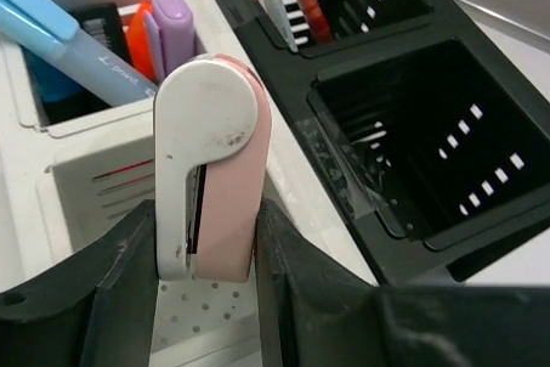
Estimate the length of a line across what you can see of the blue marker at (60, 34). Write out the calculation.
Real size ≈ 2.1 cm
Edge pixels: (43, 59), (72, 18)
Size in pixels = √((72 - 43)² + (59 - 18)²) = 50 px
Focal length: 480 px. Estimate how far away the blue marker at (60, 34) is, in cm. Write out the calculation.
Distance from the camera = focal length · real size / size in pixels = 480 · 2.1 / 50 = 20.2 cm
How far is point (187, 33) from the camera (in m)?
0.203
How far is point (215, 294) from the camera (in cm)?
25.1
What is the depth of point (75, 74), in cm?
20.5
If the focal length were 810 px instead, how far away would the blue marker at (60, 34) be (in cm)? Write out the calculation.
Distance from the camera = focal length · real size / size in pixels = 810 · 2.1 / 50 = 34.0 cm
